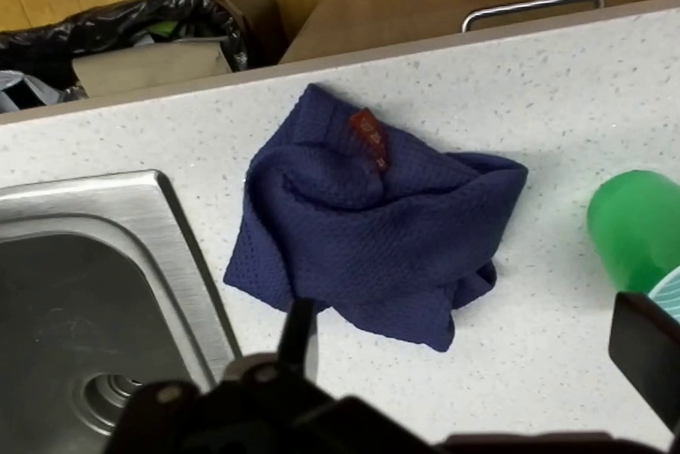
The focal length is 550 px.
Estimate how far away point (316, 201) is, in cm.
31.2
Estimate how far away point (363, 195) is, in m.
0.308
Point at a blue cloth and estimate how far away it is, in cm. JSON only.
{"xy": [368, 240], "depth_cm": 31.1}
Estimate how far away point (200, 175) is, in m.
0.353
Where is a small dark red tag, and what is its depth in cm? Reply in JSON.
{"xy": [368, 130], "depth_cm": 30.7}
